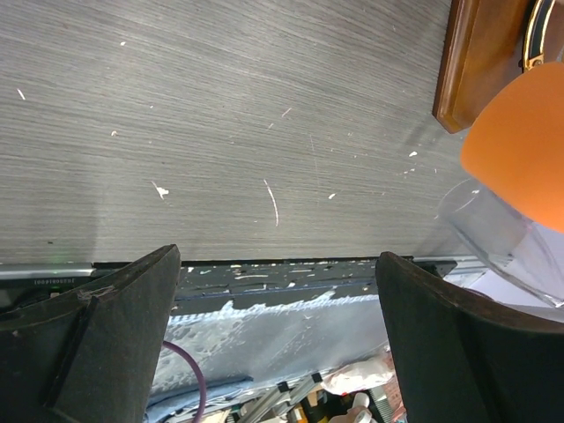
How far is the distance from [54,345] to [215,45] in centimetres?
21.4

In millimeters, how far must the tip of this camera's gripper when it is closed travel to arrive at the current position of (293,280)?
377

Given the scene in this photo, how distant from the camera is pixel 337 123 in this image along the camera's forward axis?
323mm

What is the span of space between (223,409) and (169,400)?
22.0 cm

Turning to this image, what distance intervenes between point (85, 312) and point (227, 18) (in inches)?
8.13

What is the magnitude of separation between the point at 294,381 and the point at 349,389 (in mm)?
196

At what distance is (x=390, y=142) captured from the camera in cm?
37.0

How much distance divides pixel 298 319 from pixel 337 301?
0.080 m

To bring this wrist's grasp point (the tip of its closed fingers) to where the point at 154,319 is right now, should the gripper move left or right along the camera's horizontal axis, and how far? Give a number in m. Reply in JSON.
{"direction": "left", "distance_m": 0.043}

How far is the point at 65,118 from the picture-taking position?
22.9 cm

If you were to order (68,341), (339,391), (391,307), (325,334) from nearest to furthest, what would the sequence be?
(68,341) < (391,307) < (325,334) < (339,391)

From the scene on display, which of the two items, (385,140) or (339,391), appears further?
(339,391)

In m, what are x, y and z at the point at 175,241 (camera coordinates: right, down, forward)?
(-0.111, 0.029, 0.359)

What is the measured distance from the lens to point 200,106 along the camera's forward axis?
10.18 inches

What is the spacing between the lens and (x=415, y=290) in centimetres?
10.6

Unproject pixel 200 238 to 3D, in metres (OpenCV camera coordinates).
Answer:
(-0.087, 0.027, 0.369)

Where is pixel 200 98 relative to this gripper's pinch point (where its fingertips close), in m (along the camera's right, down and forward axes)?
(-0.058, -0.102, 0.105)

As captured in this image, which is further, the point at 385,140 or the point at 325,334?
the point at 325,334

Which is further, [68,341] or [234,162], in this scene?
[234,162]

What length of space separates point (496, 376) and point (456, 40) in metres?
0.307

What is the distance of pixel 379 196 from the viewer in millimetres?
441

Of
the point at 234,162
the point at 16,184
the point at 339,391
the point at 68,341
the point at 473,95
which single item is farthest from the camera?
the point at 339,391

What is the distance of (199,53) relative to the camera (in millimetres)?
231

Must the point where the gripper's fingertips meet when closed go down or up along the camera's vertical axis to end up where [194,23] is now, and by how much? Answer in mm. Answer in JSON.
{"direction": "up", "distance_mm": 137}

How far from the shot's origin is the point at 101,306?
3.33 inches

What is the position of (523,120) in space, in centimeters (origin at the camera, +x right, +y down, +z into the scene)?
(13.8, -5.3, 19.6)

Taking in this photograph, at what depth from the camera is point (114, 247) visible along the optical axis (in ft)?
1.089
